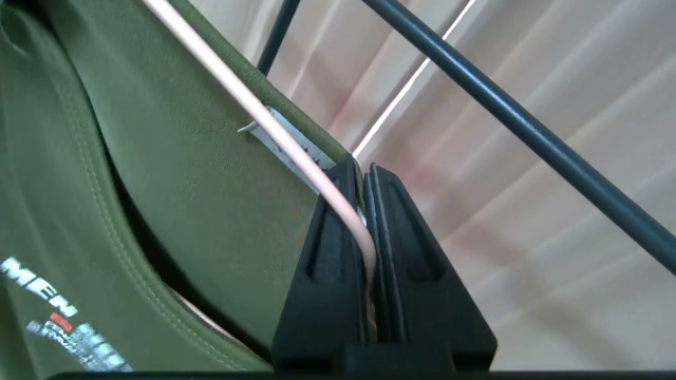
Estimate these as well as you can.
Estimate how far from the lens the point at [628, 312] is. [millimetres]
The camera is 552 millimetres from the point at [628, 312].
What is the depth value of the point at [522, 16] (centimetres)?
Roughly 47 centimetres from the viewpoint.
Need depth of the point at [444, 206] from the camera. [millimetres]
I'd estimate 661 millimetres.
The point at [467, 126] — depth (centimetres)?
Around 58 centimetres.
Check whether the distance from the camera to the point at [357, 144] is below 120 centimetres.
Yes
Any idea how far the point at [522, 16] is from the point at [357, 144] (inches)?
The distance is about 14 inches.
